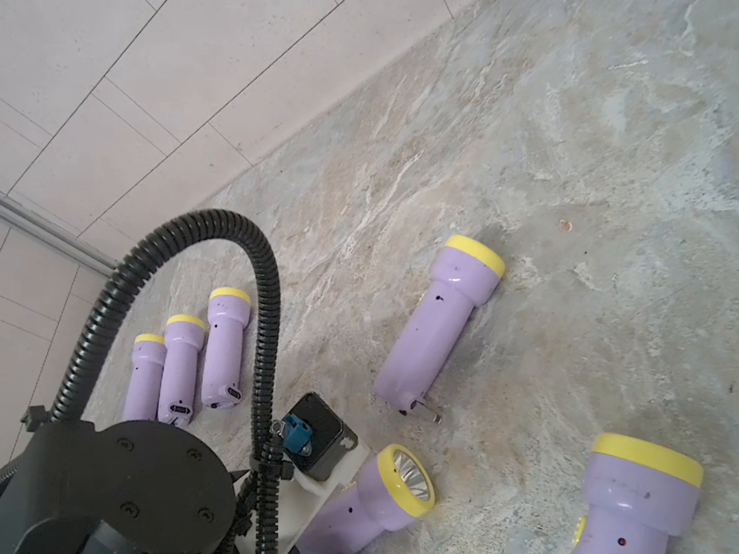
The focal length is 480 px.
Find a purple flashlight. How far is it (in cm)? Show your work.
Pixel: (227, 314)
Opposite edges: (219, 407), (231, 288)
Size in pixels = √((231 − 219)² + (407 − 288)²) = 120 px
True size ≈ 12.1 cm
Distance from the camera = focal length × true size / size in pixels = 480 × 12.1 / 120 = 48.4 cm
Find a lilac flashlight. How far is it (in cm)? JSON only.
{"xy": [639, 486], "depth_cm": 21.1}
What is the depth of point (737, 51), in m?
0.30
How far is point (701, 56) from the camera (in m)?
0.32
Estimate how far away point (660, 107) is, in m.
0.32
